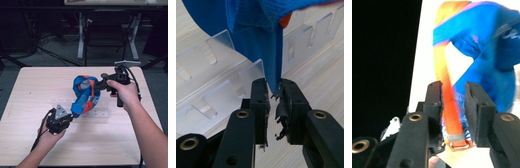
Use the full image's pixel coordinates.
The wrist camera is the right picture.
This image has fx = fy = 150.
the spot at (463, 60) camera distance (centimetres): 40.3
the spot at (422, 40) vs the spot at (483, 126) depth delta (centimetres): 50.2
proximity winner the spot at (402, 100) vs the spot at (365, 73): spot at (365, 73)
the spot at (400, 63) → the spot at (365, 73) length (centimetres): 27.6
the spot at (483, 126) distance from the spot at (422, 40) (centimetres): 54.0
